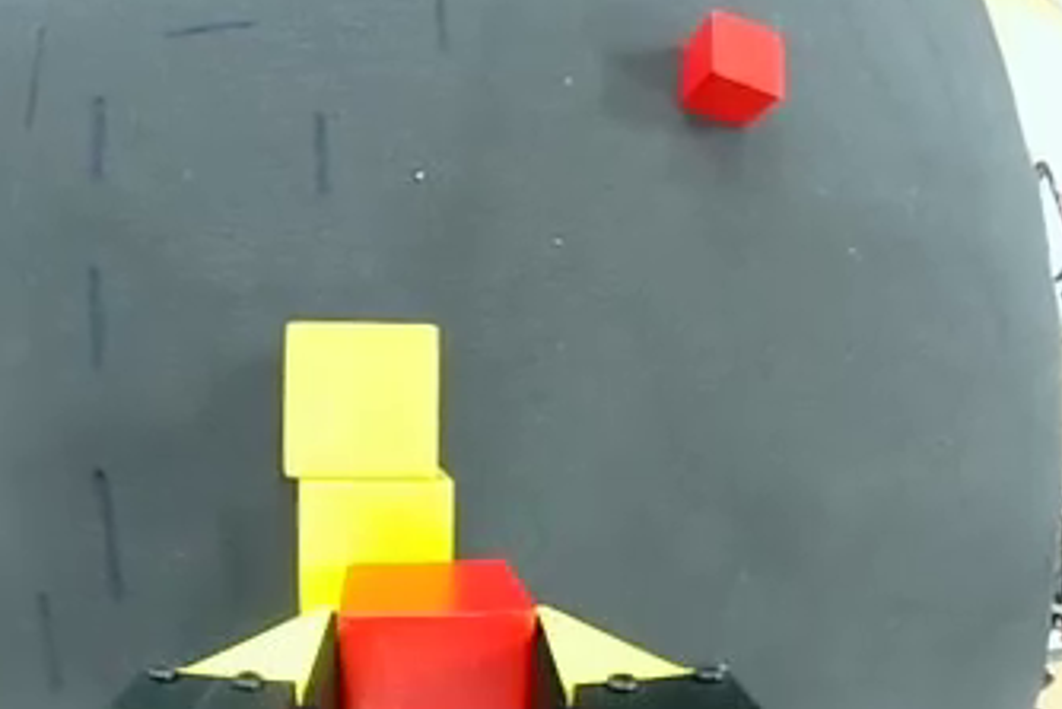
Operator: In a nearest-first ordering of the yellow cube at [357, 379] and the red cube at [732, 77] by distance from the camera, would placing the red cube at [732, 77] first be wrong or correct?
Robot: Wrong.
Operator: If paper is unrolled rightward across the image from beyond both, which of the red cube at [732, 77] or the yellow cube at [357, 379] vanishes under it second?
Robot: The red cube.
Operator: Drawing a vertical divider line midway between the red cube at [732, 77] and the yellow cube at [357, 379], which side of it is the red cube at [732, 77] on, right or left?
Robot: Right.
Operator: If both were identical tools, which would look smaller to this wrist camera, the red cube at [732, 77] or the yellow cube at [357, 379]?
Robot: The red cube.
Operator: Which side of the photo, bottom or top, should a crop start from so that the red cube at [732, 77] disappears before the yellow cube at [357, 379]?
Robot: Top.
